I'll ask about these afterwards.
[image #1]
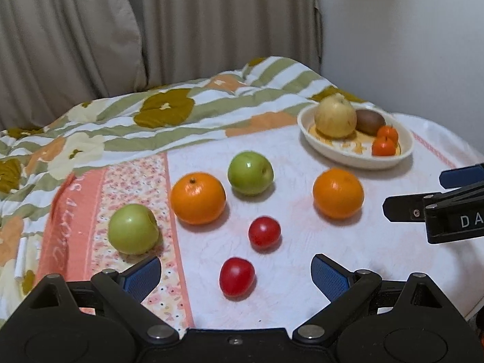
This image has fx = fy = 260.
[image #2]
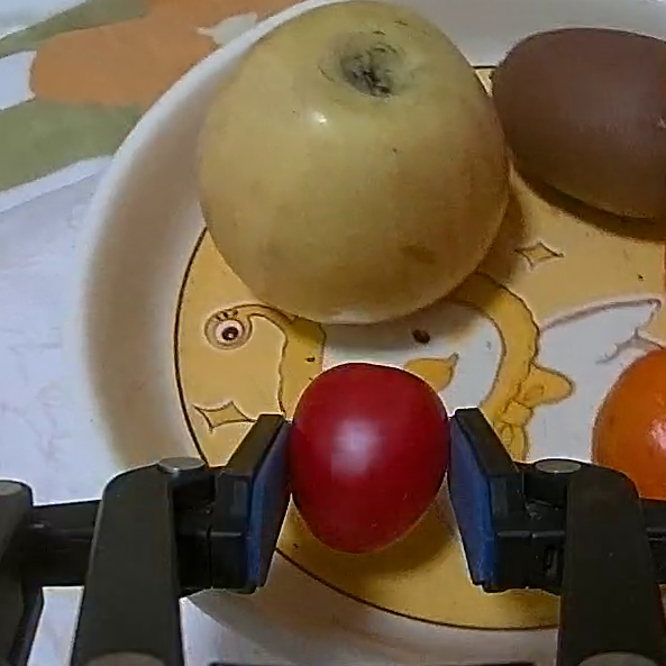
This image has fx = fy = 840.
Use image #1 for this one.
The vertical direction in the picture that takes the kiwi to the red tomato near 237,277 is down.
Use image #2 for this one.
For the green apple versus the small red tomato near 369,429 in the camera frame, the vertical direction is up.
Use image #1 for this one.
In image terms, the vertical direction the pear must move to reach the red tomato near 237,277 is down.
